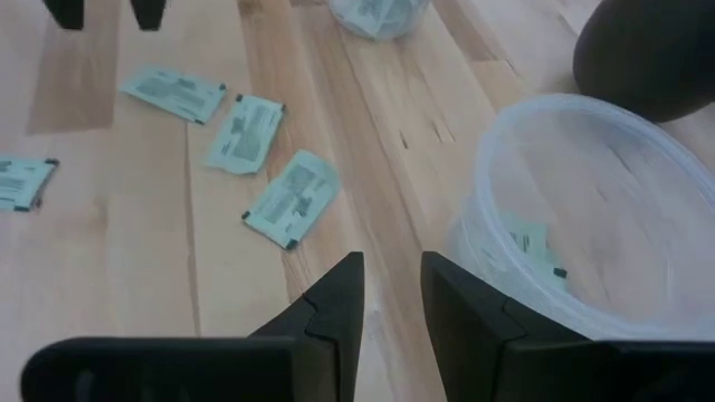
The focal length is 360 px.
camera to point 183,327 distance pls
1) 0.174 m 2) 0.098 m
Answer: 1
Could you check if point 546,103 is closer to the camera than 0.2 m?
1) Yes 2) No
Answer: 1
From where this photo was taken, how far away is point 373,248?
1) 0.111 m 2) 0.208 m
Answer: 2
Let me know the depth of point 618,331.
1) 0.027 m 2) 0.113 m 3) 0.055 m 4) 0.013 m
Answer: 2
